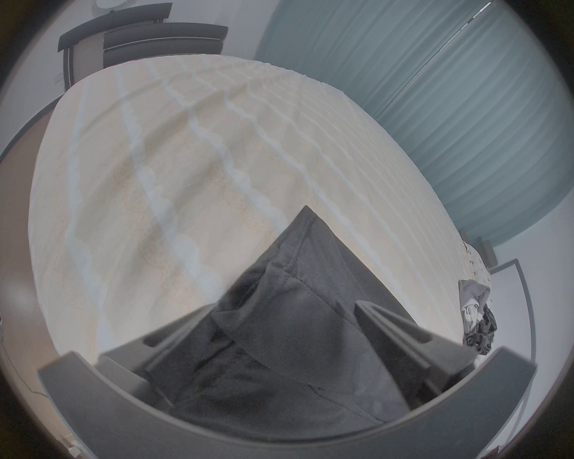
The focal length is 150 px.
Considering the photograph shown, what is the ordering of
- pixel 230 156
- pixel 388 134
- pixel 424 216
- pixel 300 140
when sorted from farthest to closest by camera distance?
pixel 388 134 → pixel 424 216 → pixel 300 140 → pixel 230 156

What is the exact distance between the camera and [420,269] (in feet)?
0.773

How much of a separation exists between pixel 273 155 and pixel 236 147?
0.047m

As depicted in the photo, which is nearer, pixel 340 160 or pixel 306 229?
pixel 306 229

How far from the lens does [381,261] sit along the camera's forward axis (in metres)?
0.187

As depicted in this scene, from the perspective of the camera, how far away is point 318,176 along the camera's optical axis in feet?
0.667

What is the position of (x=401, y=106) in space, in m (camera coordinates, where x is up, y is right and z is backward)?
(1.004, 0.941, -0.859)

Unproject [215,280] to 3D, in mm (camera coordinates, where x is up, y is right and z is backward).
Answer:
(-35, -48, -99)

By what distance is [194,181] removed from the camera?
120 mm

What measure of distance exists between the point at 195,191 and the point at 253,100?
0.778 ft

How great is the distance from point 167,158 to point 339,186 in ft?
0.704

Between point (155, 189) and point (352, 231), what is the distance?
0.209m

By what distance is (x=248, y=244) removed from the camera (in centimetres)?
12.1

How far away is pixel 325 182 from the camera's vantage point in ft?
0.670

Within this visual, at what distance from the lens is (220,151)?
0.145 m

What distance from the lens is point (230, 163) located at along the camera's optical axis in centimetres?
14.7

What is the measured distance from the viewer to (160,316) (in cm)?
7.2

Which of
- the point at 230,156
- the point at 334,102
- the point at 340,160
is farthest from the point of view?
the point at 334,102

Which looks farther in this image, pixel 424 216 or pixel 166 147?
pixel 424 216

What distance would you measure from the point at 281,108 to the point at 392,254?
1.077 ft

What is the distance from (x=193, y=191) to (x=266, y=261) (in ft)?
0.277

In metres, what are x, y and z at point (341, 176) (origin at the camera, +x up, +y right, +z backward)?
(0.085, 0.089, -0.232)

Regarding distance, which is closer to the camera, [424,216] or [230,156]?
[230,156]
